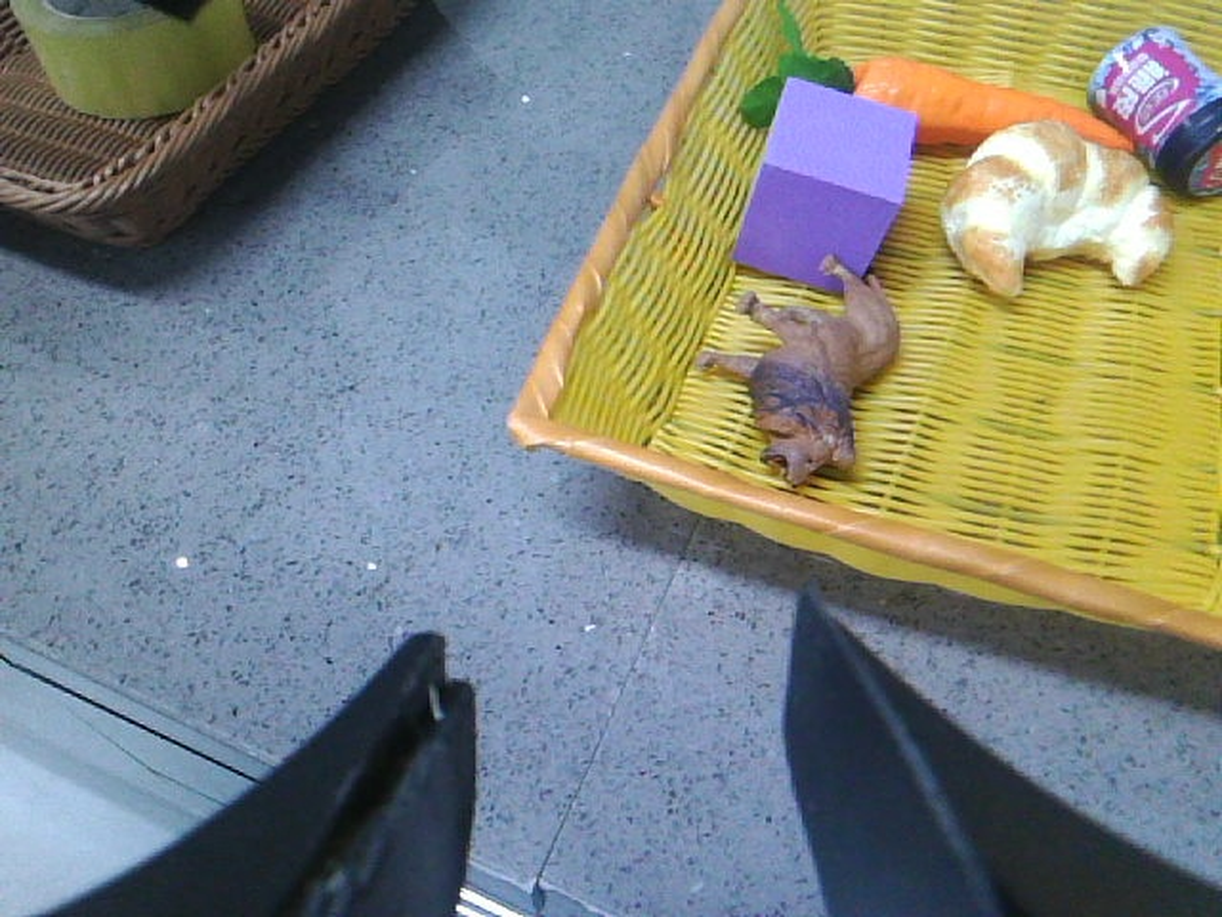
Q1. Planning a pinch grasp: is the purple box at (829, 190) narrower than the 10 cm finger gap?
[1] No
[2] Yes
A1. [2]

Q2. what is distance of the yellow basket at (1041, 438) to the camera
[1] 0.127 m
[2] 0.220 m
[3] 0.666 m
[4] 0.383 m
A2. [4]

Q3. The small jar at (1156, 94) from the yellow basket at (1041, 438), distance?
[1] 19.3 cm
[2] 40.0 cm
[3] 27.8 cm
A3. [1]

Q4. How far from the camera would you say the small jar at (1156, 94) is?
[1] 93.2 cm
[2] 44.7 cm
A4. [2]

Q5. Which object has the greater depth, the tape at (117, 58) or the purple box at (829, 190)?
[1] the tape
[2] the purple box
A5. [1]

